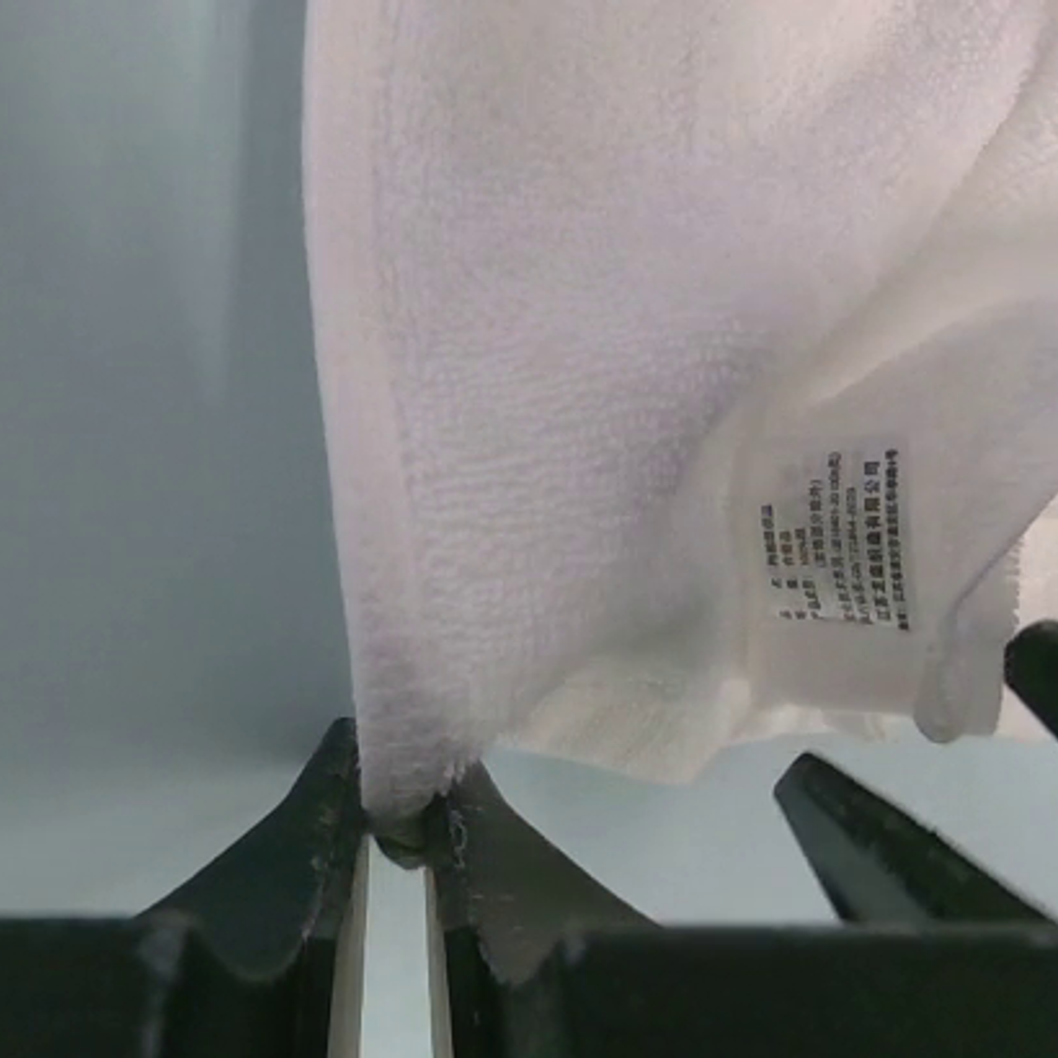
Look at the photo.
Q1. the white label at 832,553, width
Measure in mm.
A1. 22 mm wide.

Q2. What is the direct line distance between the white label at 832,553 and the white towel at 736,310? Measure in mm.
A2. Straight line: 43 mm.

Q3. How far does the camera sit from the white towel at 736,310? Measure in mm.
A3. Estimated at 149 mm.

